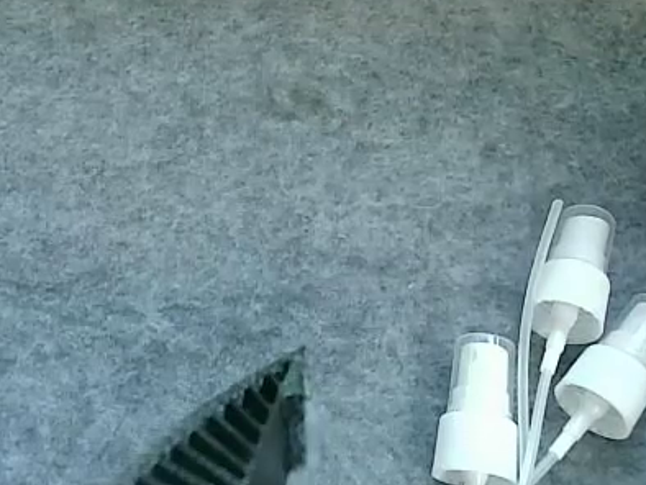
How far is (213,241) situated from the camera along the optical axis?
0.807 ft

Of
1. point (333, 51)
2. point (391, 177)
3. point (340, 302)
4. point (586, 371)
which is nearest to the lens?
point (586, 371)

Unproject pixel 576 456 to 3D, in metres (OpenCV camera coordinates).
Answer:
(0.073, 0.062, 0.212)

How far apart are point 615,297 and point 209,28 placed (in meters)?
0.180

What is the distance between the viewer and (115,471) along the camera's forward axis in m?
0.210

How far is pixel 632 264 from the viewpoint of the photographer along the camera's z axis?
0.241 meters

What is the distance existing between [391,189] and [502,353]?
0.237 feet

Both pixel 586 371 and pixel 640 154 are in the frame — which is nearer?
pixel 586 371

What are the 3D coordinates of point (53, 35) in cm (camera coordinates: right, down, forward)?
(-10.4, -8.0, 29.0)

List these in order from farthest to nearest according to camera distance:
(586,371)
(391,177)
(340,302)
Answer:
(391,177)
(340,302)
(586,371)

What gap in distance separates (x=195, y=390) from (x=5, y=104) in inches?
5.25

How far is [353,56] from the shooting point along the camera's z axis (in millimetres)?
285

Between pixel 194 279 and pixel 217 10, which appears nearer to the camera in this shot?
pixel 194 279

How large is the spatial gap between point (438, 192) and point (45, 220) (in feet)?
0.438

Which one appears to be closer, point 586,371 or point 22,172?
point 586,371

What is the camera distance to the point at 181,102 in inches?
10.79

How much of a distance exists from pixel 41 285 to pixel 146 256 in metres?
0.034

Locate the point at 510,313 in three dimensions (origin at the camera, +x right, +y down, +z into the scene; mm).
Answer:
(59, 23, 233)

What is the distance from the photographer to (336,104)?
0.899 feet

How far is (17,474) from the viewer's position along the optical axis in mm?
209

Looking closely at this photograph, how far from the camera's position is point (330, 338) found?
229 millimetres

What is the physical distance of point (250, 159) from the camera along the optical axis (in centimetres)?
26.2
